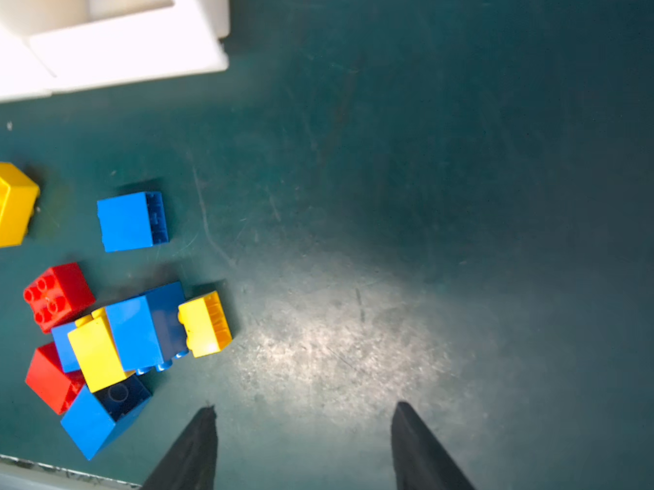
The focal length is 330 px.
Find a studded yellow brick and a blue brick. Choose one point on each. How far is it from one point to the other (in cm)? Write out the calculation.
Studded yellow brick: pixel (91, 339), depth: about 20.2 cm
Blue brick: pixel (130, 215), depth: about 20.4 cm
Offset across the image: about 7.5 cm
Depth offset = 20.4 - 20.2 = 0.2 cm
Total distance = sqrt(offset across the image^2 + depth offset^2) = sqrt(7.5^2 + 0.2^2) = 7.5 cm
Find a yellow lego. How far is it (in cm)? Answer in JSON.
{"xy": [4, 196], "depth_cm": 22.8}
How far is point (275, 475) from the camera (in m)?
0.210
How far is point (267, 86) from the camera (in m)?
0.185
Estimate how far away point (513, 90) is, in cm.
15.1
